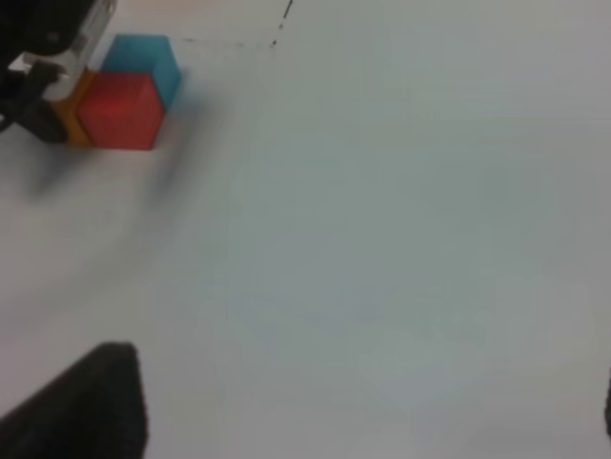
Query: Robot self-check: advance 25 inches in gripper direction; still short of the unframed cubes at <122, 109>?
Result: No
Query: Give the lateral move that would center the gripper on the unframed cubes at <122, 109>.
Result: Left 6.0 inches
